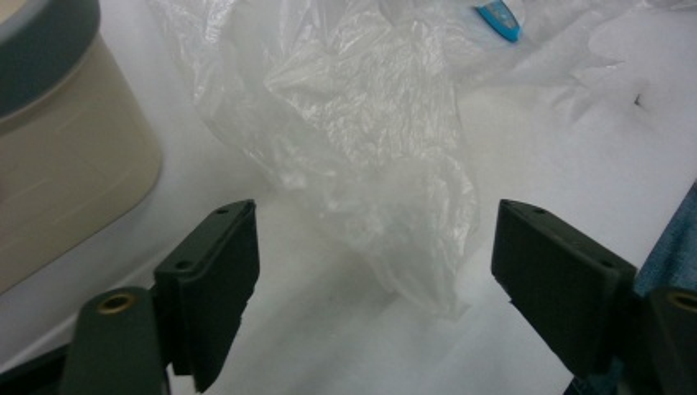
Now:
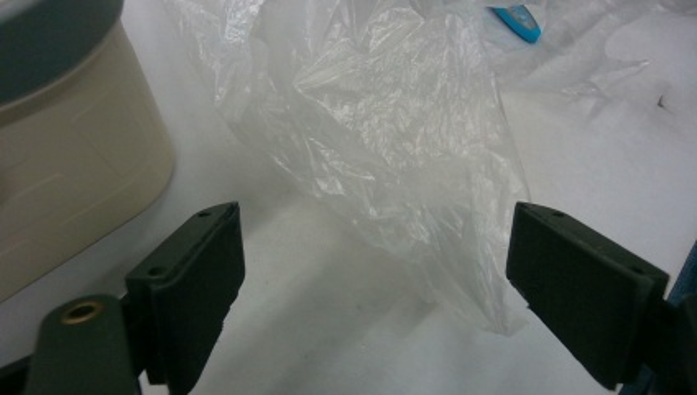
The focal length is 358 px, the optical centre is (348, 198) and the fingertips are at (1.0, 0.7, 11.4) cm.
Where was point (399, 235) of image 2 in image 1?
[360, 229]
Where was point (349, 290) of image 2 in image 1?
[320, 282]
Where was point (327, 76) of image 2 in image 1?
[297, 76]
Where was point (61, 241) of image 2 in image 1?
[55, 237]
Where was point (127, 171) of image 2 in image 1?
[113, 173]
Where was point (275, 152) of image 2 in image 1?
[250, 148]
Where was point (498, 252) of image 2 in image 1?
[448, 246]
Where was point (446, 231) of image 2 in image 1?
[401, 226]
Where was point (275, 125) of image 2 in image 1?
[253, 123]
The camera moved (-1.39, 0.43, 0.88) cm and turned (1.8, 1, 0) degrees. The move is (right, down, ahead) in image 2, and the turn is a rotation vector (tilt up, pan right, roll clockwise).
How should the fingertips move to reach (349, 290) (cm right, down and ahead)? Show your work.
In image 1: (320, 282)
Lens distortion: small
With the camera's turn undone = (320, 282) rotated by (-1.8, -1, 0) degrees = (313, 294)
Disparity in x = 313 - 349 = -36 px
Pixels from centre = 313 - 348 = -35 px
Depth = (focal length * move right - pixels from centre * move ahead) / disparity = (358 * (-1.39) - (-35) * 0.88) / (-36) = (-497.62 - (-30.8)) / (-36) = -466.82 / (-36) = 13.0 cm
Right of the camera = (x - centre x) * depth / focal length = (349 - 348) * 13.0 / 358 = 0.0 cm
Down from the camera = (y - centre y) * depth / focal length = (290 - 198) * 13.0 / 358 = 3.3 cm
From the fingertips = (right, down, depth) - fingertips = (0.0, 3.3, 13.0) - (1.0, 0.7, 11.4) = (-1.0, 2.6, 1.6) cm
Would the fingertips close on that exact spot? no
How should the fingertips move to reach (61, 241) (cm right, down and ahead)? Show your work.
In image 1: (55, 237)
Lens distortion: small
With the camera's turn undone = (55, 237) rotated by (-1.8, -1, 0) degrees = (43, 249)
Disparity in x = 43 - 61 = -18 px
Pixels from centre = 43 - 348 = -305 px
Depth = (focal length * move right - pixels from centre * move ahead) / disparity = (358 * (-1.39) - (-305) * 0.88) / (-18) = (-497.62 - (-268.4)) / (-18) = -229.22 / (-18) = 12.7 cm
Right of the camera ≈ -10.3 cm
Down from the camera ≈ 1.6 cm
From the fingertips = (right, down, depth) - fingertips = (-10.3, 1.6, 12.7) - (1.0, 0.7, 11.4) = (-11.3, 0.9, 1.3) cm
Would the fingertips close on that exact spot? no
